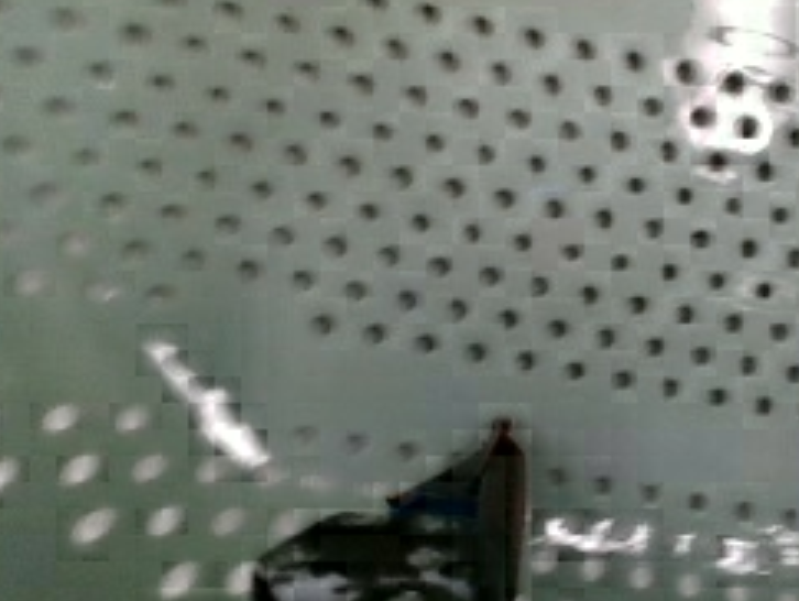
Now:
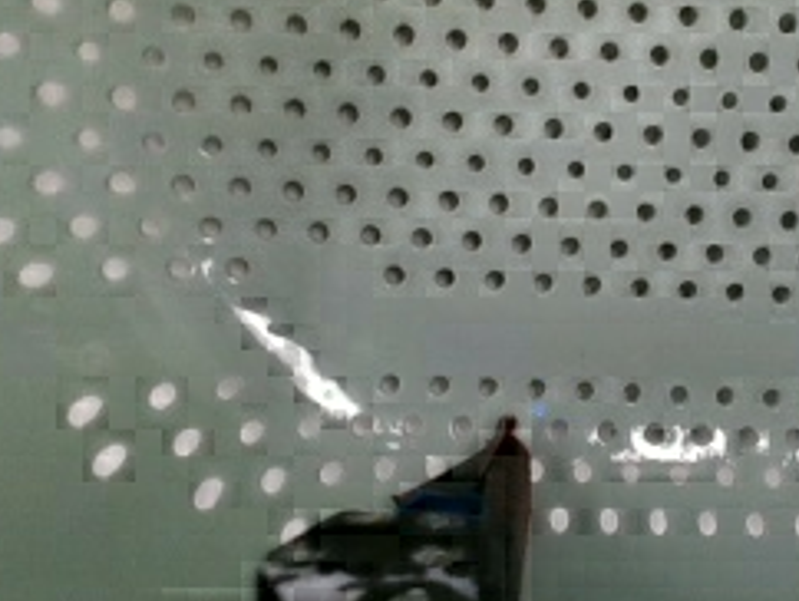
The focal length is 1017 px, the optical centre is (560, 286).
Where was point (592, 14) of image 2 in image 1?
out of view
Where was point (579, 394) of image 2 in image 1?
out of view
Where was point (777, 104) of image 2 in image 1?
out of view
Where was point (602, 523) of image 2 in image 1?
out of view
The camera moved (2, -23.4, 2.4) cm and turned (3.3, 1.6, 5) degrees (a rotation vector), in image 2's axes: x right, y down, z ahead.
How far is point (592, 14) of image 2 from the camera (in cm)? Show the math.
Match in image 1: out of view, so can't triangulate
Depth: about 17.1 cm
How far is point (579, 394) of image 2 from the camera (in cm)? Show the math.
Match in image 1: out of view, so can't triangulate
Depth: about 17.6 cm
